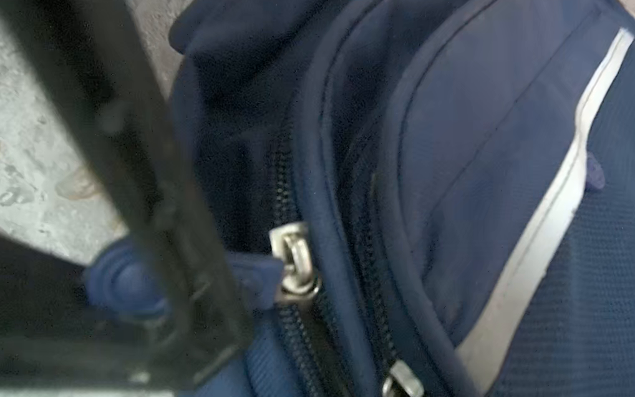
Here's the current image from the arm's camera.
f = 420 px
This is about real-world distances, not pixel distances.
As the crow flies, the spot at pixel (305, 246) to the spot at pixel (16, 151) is 0.15 metres.
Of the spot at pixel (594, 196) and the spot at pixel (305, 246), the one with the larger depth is the spot at pixel (594, 196).
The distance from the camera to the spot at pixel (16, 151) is 0.18 metres.
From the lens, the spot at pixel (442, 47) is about 0.11 metres away.
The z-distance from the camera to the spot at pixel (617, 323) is 0.12 metres.
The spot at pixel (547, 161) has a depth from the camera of 0.12 metres.
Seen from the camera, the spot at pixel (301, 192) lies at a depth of 0.10 metres.
